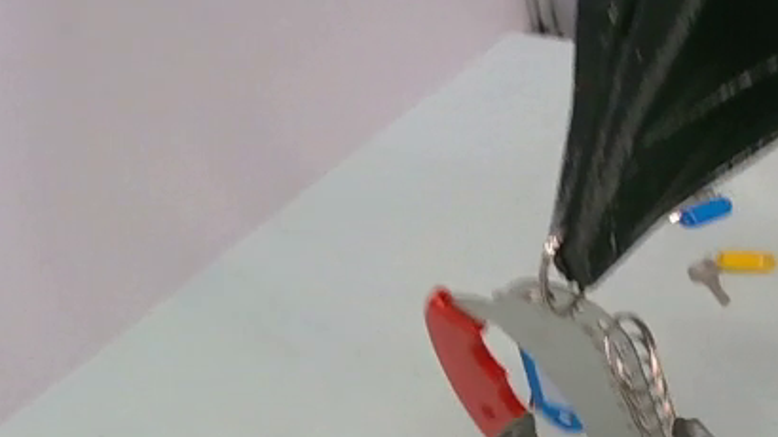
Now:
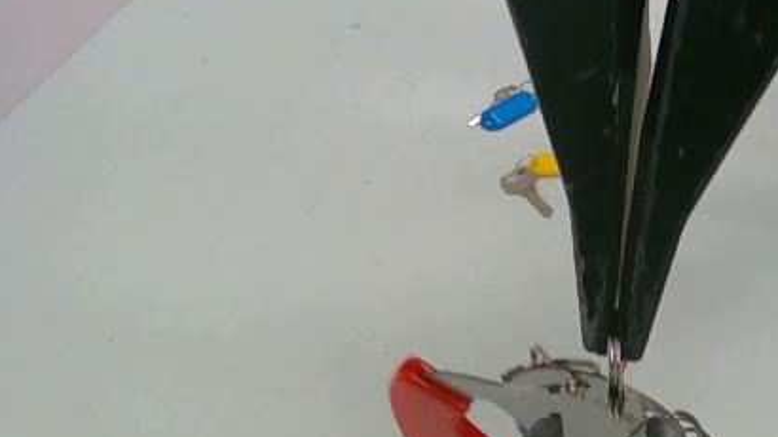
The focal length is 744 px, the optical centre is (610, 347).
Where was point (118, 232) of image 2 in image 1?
[376, 273]
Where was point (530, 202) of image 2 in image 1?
[711, 290]
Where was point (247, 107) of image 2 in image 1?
[490, 187]
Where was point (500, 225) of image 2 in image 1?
[680, 306]
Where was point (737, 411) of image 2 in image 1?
out of view
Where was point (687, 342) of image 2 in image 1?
out of view
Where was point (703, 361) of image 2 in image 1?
out of view
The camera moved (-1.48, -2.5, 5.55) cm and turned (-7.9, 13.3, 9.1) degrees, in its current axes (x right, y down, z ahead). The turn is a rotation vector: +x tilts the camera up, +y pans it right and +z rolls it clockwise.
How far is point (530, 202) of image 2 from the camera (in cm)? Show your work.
In image 1: (711, 290)
Lens distortion: small
Corrected for the turn = (711, 290) rotated by (7.9, -13.3, -9.1) degrees = (519, 184)
Parallax in y = 184 - 202 = -18 px
Pixels from centre = 184 - 347 = -163 px
Depth = (focal length × move down - pixels from centre × move ahead) / parallax = (744 × (-2.5) - (-163) × 5.55) / (-18) = (-1860 - (-904.65)) / (-18) = -955.35 / (-18) = 53.1 cm
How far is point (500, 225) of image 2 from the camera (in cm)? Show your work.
In image 1: (680, 306)
Lens distortion: small
Corrected for the turn = (680, 306) rotated by (7.9, -13.3, -9.1) degrees = (491, 204)
Parallax in y = 204 - 225 = -21 px
Pixels from centre = 204 - 347 = -143 px
Depth = (focal length × move down - pixels from centre × move ahead) / parallax = (744 × (-2.5) - (-143) × 5.55) / (-21) = (-1860 - (-793.65)) / (-21) = -1066.35 / (-21) = 50.8 cm
